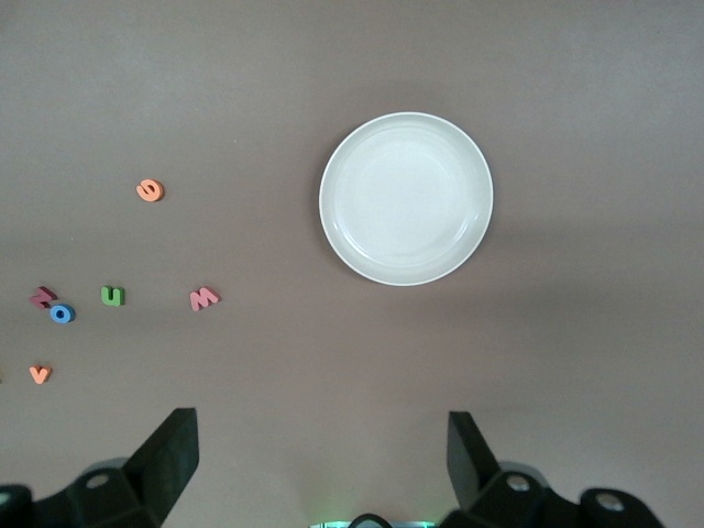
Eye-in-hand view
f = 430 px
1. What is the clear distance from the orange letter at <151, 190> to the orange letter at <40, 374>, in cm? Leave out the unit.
28
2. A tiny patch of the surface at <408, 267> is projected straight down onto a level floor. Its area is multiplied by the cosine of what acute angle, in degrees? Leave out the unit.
21
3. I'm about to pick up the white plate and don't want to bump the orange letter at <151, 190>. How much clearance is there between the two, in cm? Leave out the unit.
19
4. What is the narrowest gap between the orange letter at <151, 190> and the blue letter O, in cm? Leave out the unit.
18
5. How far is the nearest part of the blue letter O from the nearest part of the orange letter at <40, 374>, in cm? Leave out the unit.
8
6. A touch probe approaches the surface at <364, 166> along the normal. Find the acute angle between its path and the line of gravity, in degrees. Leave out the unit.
7
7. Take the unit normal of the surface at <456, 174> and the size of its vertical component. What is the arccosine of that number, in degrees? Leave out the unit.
18
